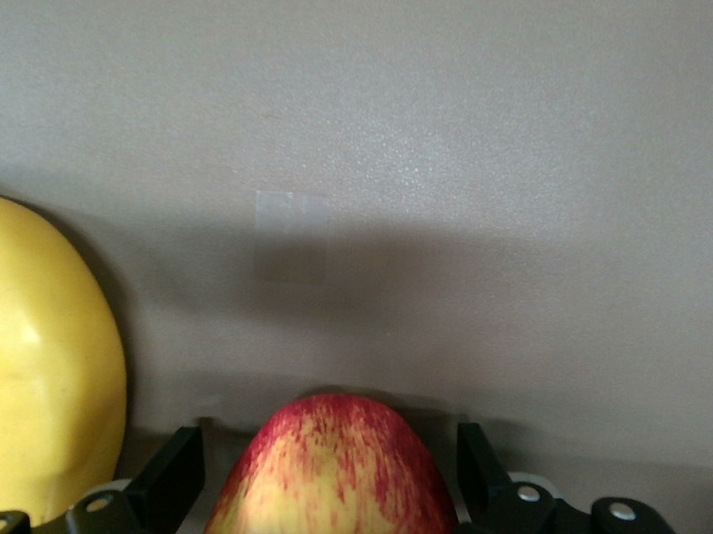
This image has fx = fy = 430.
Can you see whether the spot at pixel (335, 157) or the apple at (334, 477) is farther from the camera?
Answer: I'd go with the spot at pixel (335, 157).
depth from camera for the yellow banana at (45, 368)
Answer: Estimated at 4.6 inches.
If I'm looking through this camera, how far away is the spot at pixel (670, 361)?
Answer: Close to 5.7 inches.
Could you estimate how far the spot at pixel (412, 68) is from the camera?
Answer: It's about 5.2 inches away.
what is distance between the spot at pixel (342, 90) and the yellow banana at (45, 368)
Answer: Roughly 4.6 inches in a straight line.
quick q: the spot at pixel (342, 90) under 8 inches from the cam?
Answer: yes
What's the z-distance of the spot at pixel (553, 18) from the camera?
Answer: That's 5.1 inches.
